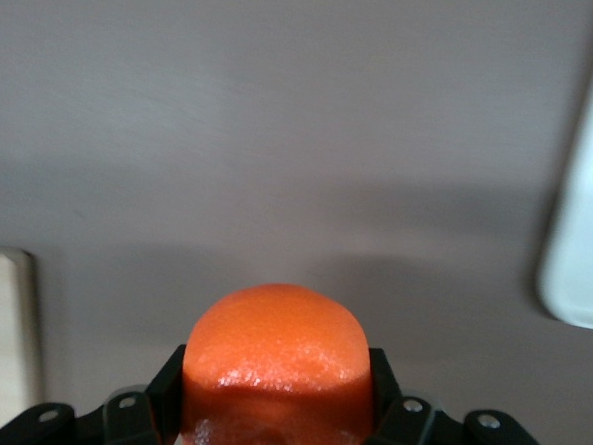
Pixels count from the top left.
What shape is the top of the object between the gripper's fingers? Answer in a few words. A rounded dome
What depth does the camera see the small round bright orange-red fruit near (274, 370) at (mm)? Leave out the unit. 123
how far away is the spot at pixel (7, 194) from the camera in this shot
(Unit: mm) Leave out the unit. 266
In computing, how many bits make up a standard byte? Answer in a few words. Eight bits
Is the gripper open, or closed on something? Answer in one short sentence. It is closed around an orange, rounded object.
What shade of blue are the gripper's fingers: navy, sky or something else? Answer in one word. Black
